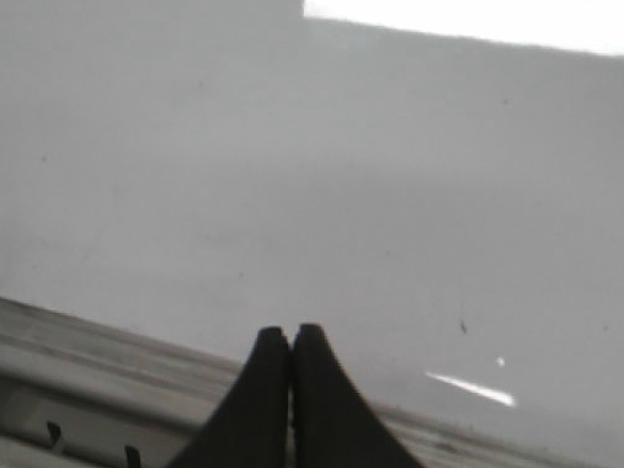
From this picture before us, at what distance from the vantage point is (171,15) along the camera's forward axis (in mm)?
194

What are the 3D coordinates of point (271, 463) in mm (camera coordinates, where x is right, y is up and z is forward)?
(-5, -27, 72)

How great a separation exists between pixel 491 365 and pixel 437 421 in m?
0.022

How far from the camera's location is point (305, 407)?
9.5cm

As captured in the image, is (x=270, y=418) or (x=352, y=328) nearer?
(x=270, y=418)

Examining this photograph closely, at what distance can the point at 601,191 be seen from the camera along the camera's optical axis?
0.175 m

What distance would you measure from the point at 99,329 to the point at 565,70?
6.28 inches

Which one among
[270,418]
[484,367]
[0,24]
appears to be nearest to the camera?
[270,418]

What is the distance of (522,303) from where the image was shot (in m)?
0.174

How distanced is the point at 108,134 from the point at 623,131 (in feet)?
0.512

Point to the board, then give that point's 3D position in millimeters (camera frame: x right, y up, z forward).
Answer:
(203, 144), at (-34, 28, 189)

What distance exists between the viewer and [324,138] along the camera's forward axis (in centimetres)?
18.6

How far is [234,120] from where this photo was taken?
0.189 meters

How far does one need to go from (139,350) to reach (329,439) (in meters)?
0.111

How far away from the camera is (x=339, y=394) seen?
0.292 ft

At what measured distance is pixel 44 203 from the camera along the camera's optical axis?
19.2cm

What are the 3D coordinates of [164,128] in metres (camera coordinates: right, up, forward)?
(-0.047, 0.034, 0.191)

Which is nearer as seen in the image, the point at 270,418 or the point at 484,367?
the point at 270,418
